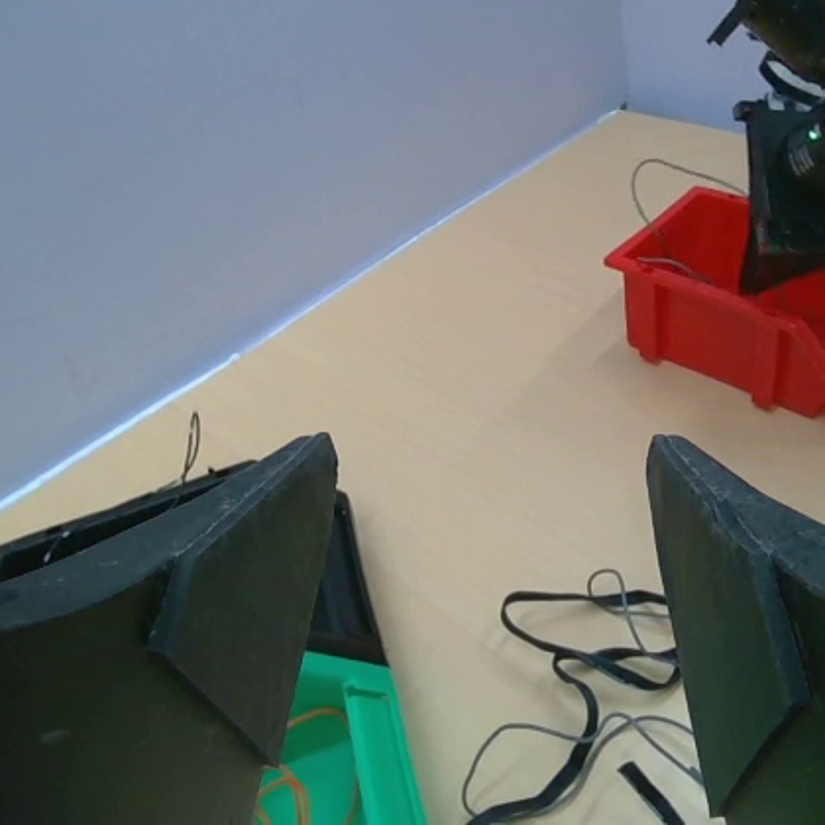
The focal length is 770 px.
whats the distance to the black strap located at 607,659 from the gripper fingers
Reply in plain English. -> From the fingertips, the distance to the black strap located at 607,659 comes to 0.271m.
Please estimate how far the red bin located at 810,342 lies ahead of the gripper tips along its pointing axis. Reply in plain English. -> Projected onto the approach axis, the distance from the fingertips to the red bin comes to 0.211m.
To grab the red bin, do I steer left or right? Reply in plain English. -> Measured against the claw, the red bin lies right.
